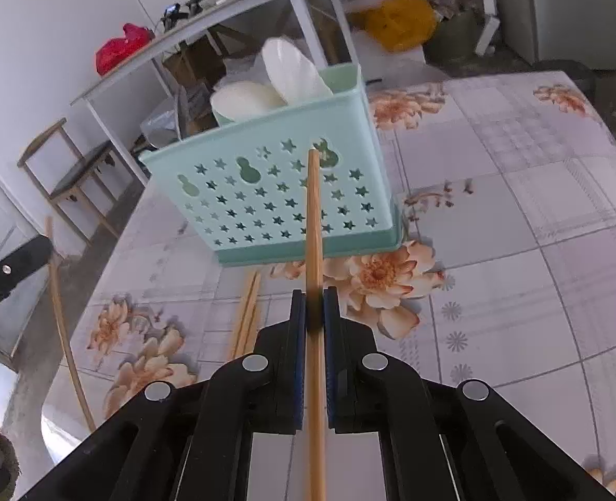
- farther from viewpoint the surface at (109, 98) vs the surface at (580, 271): the surface at (109, 98)
- the surface at (66, 234) distance from lens: 1.58 m
- farther object (the surface at (218, 58) | the surface at (54, 323)): the surface at (218, 58)
- the surface at (109, 98)–the surface at (218, 58) distance: 0.85 m
- the surface at (144, 18) distance to camera: 1.95 m
- the surface at (368, 26) distance to camera: 1.41 m
- real distance the surface at (580, 271) to the surface at (54, 323): 2.04 m
